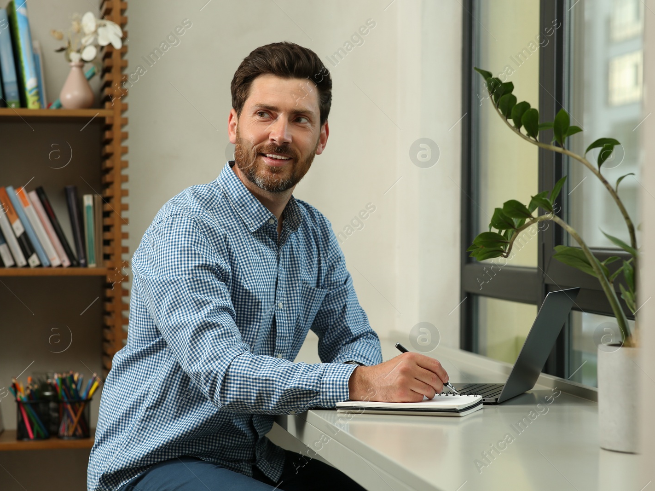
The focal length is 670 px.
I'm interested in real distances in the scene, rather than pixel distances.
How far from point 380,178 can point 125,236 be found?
982 millimetres

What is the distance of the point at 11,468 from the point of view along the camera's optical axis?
2.25 metres

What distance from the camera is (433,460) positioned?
34.5 inches

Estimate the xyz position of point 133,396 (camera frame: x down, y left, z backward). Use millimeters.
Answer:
(294, 378, -1305)

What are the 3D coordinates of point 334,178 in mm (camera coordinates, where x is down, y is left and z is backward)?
(-256, -26, -2545)

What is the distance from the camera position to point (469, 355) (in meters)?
1.90

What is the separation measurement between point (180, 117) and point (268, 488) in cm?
158

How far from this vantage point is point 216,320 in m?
1.15

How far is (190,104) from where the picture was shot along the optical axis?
2399 millimetres

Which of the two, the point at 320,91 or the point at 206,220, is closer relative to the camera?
the point at 206,220

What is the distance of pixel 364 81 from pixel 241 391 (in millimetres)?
1698

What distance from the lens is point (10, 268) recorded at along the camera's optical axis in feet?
6.70

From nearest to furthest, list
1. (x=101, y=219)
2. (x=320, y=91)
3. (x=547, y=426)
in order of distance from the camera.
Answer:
(x=547, y=426)
(x=320, y=91)
(x=101, y=219)

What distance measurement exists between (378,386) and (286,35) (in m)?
1.70

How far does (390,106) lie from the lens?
2.54 m

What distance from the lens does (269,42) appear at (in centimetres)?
247

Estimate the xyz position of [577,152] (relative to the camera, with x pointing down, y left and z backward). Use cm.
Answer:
(-25, -67, -179)

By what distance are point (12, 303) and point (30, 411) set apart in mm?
402

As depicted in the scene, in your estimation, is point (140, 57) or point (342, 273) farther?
point (140, 57)

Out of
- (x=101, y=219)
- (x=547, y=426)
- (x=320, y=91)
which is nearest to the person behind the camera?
(x=547, y=426)

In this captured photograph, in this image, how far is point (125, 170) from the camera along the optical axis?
2361 mm

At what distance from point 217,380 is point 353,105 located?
165 centimetres

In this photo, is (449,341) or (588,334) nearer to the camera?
(588,334)
